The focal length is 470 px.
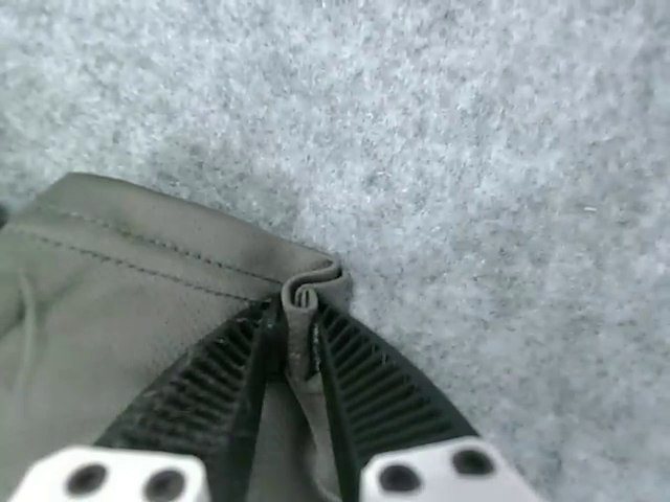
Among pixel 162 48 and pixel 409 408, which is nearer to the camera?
pixel 409 408

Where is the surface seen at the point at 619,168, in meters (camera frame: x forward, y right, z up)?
(0.142, 0.086, 0.023)

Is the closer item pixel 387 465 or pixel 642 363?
pixel 387 465

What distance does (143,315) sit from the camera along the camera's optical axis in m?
0.135

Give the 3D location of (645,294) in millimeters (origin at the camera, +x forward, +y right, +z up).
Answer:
(147, 97, -15)

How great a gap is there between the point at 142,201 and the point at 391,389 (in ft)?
0.285

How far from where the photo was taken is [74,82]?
0.144 m

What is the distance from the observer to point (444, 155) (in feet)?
0.470

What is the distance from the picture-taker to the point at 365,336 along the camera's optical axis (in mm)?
116

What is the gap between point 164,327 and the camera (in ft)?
0.441

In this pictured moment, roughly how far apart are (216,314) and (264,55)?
7.7 centimetres

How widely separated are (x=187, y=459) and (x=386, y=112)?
107mm

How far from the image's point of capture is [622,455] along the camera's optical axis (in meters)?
0.154

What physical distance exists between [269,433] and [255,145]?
0.276ft

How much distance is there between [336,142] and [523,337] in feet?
0.276

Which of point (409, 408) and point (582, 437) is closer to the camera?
point (409, 408)

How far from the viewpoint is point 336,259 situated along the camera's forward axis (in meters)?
0.146

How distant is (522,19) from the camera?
13.7cm

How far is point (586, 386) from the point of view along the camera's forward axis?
0.496 ft

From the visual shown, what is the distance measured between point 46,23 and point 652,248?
193mm

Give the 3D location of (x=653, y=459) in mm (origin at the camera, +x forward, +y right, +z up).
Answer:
(154, 106, -70)
